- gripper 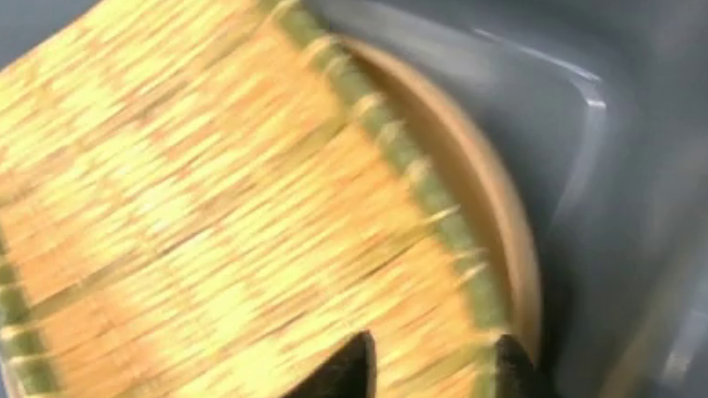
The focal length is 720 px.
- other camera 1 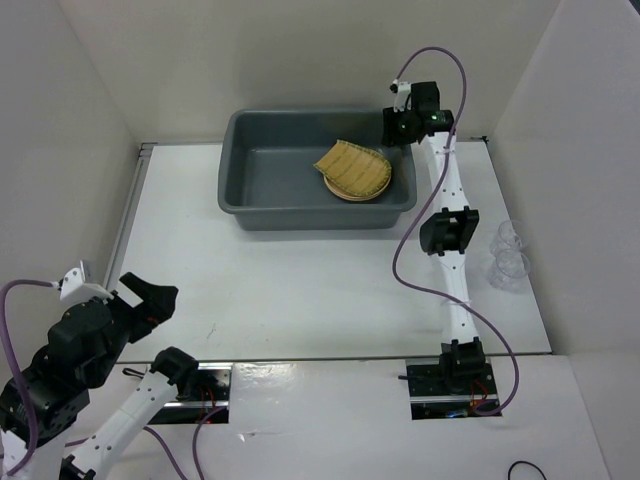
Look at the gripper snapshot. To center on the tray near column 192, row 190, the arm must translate left.
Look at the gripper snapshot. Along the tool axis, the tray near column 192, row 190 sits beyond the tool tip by 10.3 cm.
